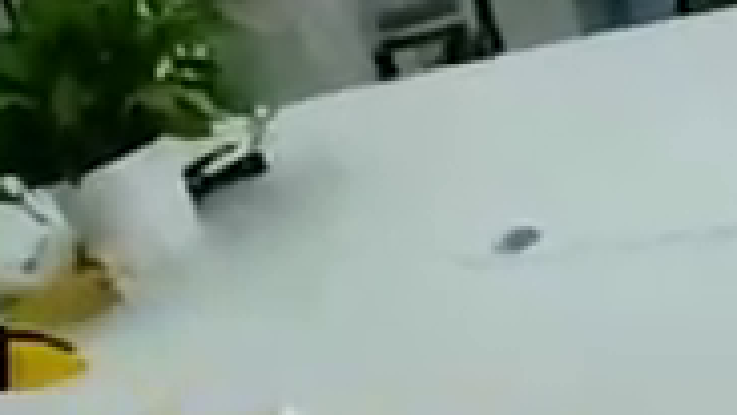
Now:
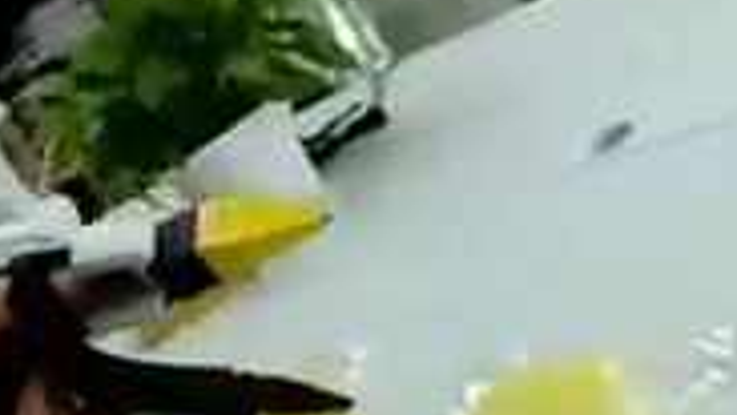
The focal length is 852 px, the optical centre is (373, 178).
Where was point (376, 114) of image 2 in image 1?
[255, 161]
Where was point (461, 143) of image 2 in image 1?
[346, 209]
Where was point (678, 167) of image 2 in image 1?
[583, 279]
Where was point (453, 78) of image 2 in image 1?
[333, 139]
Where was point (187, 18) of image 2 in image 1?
[97, 37]
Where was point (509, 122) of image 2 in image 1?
[400, 199]
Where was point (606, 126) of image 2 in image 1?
[511, 228]
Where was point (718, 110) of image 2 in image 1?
[621, 231]
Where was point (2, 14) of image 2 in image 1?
out of view
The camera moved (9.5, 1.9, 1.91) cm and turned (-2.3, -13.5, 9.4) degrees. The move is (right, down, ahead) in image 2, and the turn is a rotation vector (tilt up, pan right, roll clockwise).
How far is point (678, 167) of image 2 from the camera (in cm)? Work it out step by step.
In image 1: (583, 279)
Lens distortion: too large to triangulate
Estimated depth ≈ 51.3 cm
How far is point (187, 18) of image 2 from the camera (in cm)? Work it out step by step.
In image 1: (97, 37)
Lens distortion: too large to triangulate
Estimated depth ≈ 86.2 cm
